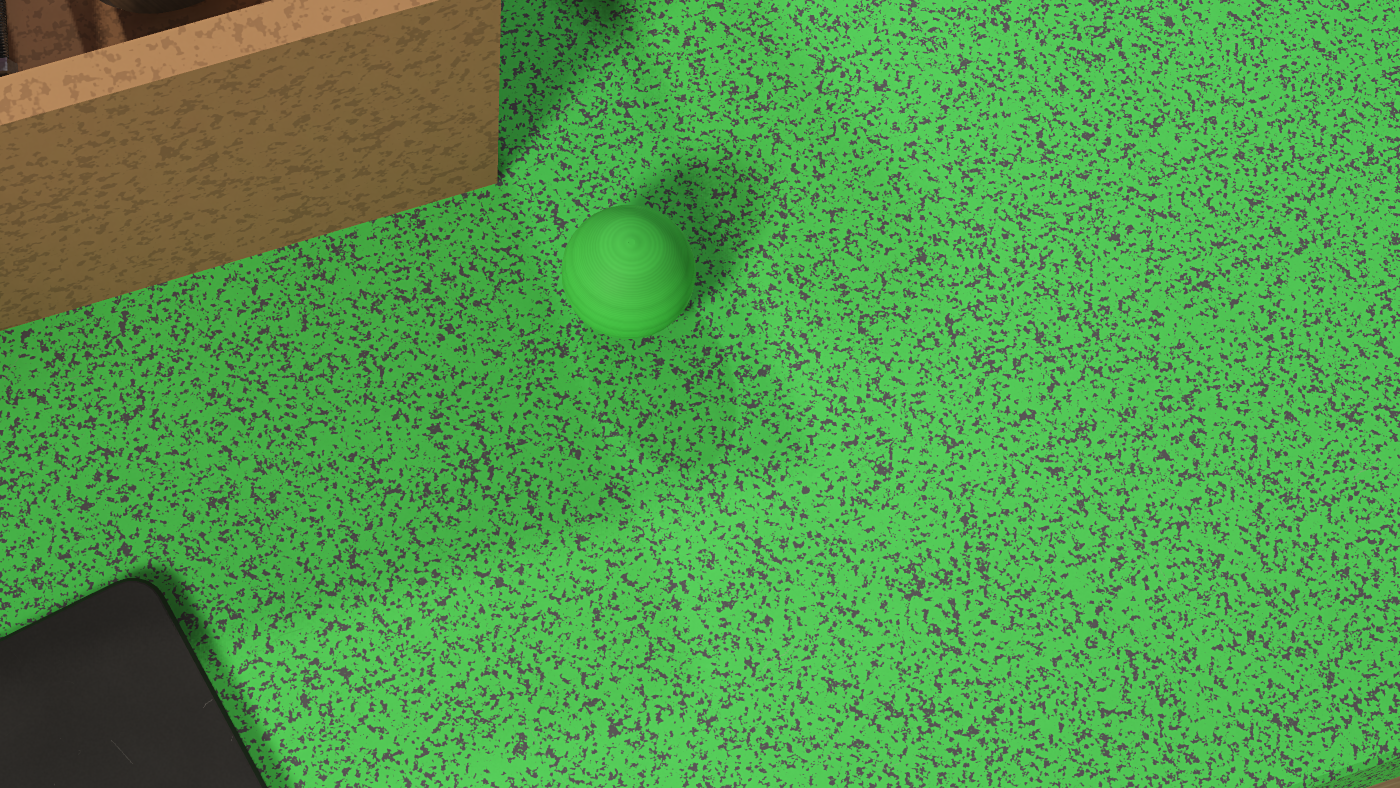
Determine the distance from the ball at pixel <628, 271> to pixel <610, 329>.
2 centimetres
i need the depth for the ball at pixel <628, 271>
98 centimetres
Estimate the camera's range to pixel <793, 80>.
105 centimetres
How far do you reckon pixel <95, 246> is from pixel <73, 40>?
9 centimetres
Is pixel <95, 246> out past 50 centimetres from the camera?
yes
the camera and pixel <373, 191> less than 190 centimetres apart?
yes
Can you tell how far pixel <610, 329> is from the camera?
99 centimetres
